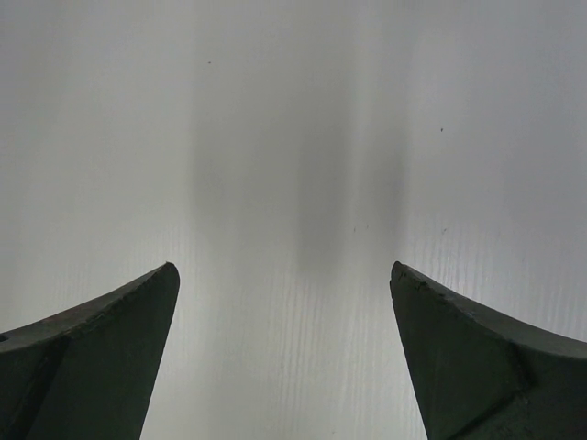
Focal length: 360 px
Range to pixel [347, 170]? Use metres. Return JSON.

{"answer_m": 0.251}

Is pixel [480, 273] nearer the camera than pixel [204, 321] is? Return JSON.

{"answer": true}

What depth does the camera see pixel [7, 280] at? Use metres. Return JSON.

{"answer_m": 0.319}

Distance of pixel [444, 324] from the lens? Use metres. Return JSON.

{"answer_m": 0.100}

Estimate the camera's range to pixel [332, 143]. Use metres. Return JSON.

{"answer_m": 0.253}

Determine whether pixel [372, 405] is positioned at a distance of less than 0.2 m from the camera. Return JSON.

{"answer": false}

